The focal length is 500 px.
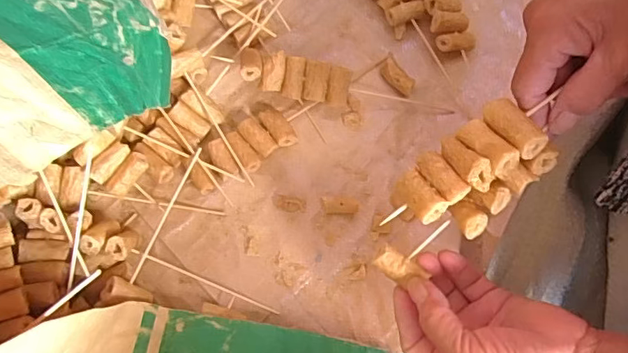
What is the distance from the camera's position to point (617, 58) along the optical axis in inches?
10.76

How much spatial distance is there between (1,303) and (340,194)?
0.282m

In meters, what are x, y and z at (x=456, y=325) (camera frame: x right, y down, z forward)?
(0.086, 0.089, 0.301)

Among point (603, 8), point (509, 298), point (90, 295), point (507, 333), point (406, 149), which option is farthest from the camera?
point (406, 149)

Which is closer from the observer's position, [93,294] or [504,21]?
[93,294]

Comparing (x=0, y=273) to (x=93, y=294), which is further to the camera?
(x=93, y=294)

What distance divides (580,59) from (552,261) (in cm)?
15.6

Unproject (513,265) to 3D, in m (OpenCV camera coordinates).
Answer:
(0.157, 0.070, 0.394)

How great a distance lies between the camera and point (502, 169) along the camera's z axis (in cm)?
30.0

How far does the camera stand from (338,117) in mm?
485

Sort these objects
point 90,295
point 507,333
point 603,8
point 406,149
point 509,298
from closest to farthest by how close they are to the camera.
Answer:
1. point 603,8
2. point 507,333
3. point 509,298
4. point 90,295
5. point 406,149

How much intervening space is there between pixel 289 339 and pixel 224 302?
0.069 m

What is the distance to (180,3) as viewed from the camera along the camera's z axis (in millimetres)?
486

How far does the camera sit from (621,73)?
27.6 cm

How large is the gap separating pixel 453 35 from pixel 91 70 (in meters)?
0.346

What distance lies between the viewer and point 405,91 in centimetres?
48.0

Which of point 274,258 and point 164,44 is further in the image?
point 274,258

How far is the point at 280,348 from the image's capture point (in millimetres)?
401

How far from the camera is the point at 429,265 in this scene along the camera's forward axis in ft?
1.130

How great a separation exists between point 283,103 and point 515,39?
240 millimetres

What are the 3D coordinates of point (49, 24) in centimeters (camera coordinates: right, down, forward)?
(-13.6, -7.8, 25.8)

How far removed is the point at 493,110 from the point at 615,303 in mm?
166

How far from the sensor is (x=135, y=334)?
391 millimetres
